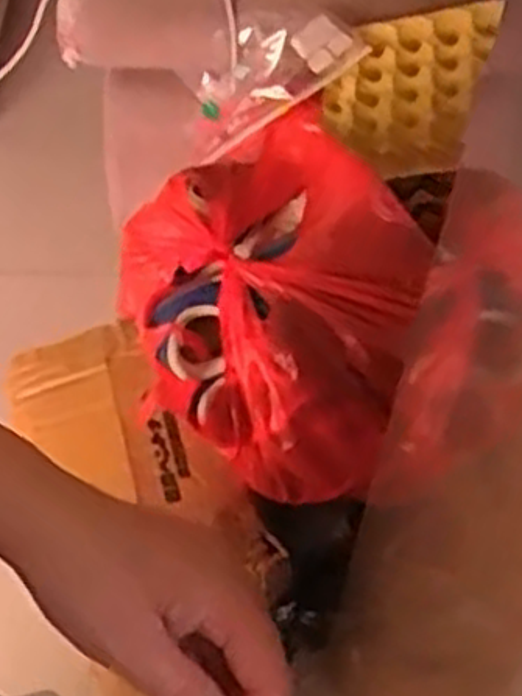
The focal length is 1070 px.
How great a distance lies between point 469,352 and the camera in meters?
0.966

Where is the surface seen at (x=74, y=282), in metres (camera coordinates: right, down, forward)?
(-0.314, -0.110, 1.769)

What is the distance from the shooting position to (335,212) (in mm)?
1001

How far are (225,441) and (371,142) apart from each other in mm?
423

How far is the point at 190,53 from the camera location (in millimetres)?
1341

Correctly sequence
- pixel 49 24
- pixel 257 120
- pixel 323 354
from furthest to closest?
1. pixel 49 24
2. pixel 257 120
3. pixel 323 354

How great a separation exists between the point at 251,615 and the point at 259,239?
664 mm

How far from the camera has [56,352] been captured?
1115 mm

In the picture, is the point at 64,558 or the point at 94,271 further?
the point at 94,271

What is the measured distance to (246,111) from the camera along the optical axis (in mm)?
1305

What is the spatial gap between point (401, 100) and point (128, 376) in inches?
17.47

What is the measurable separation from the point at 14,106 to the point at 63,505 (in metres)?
1.474

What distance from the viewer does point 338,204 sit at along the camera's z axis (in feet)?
3.268

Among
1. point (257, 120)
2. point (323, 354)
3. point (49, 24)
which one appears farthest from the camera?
point (49, 24)

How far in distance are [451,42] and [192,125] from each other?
1.104 feet

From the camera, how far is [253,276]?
952mm

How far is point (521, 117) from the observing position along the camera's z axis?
4.811 ft

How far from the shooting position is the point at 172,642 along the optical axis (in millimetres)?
393

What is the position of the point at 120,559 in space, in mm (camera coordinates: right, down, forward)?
(-51, 76, 385)

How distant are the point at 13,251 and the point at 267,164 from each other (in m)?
0.897

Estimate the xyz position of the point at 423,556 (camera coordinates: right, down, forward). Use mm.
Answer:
(156, 203, 1061)

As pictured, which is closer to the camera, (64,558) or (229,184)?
(64,558)

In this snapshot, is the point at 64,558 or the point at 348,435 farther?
the point at 348,435
